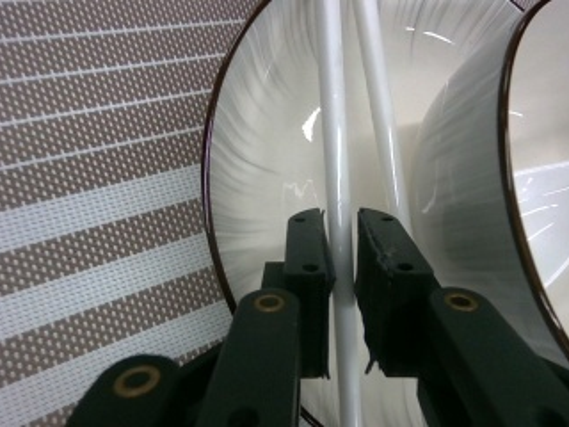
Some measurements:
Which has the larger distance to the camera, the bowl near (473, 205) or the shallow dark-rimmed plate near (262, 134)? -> The shallow dark-rimmed plate
